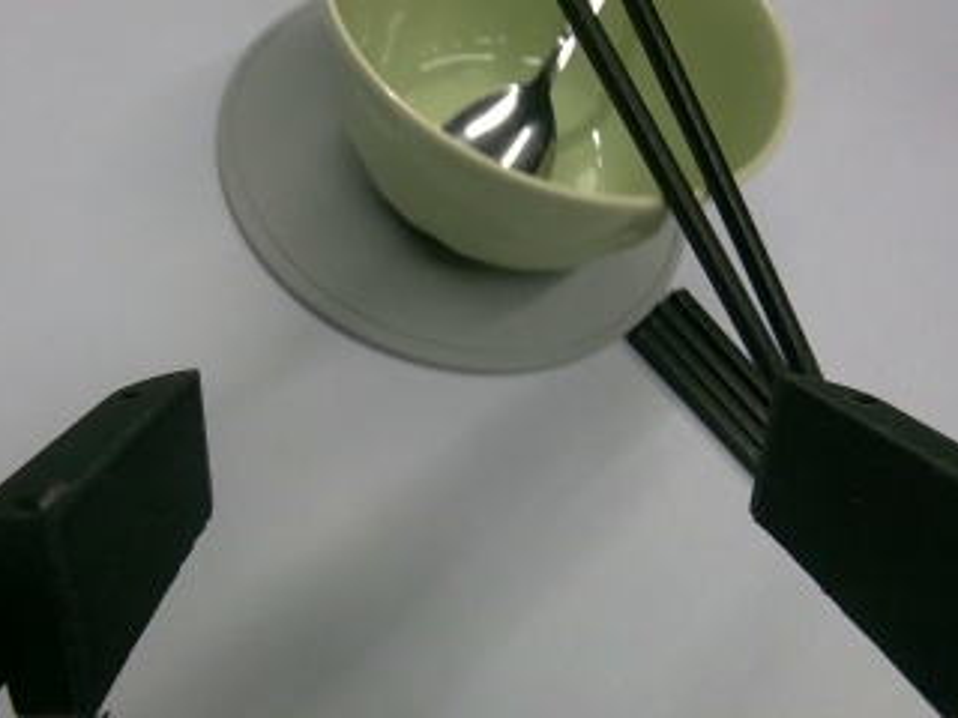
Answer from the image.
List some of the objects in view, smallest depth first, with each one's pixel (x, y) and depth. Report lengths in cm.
1. metal spoon: [516, 124], 18.1 cm
2. gray round coaster: [297, 192], 19.5 cm
3. light green bowl: [408, 67], 20.4 cm

